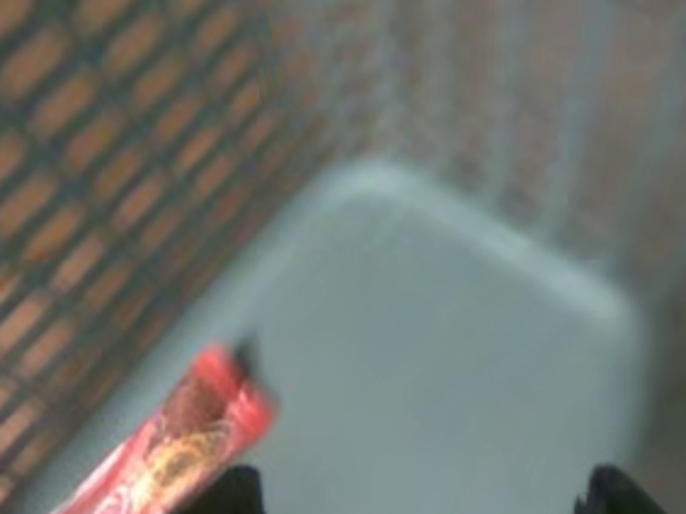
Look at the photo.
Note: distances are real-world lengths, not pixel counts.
How long would a straight line from the point at 430,258 to the point at 357,224 be? Round it.
=> about 4 cm
Camera-to-point at 430,258 range? Round it.
=> about 41 cm
Ranking the point at 202,461 and the point at 389,246 by distance from the camera, which comes out farther?
=> the point at 389,246
